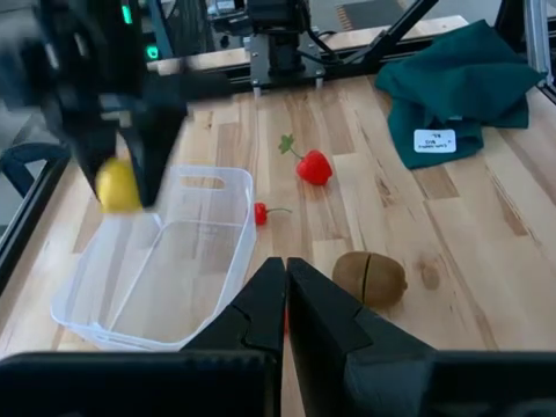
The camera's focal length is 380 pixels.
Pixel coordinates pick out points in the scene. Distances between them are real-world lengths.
The distance of point (290, 394) from point (61, 250) is about 13.1 inches.
The distance between the lens and point (327, 289) is 3.3 inches.
Between point (156, 220) and point (336, 42), the object deeper in the scene is point (336, 42).
Seen from the camera, point (327, 275) lies at a depth of 15.5 inches.
Of point (467, 132) and point (290, 394), the camera is farther from point (467, 132).
Measured in 3D, the distance from point (336, 42) to point (327, 275) is 19.5 inches.
As far as I can tell, point (61, 250) is 18.0 inches from the camera.
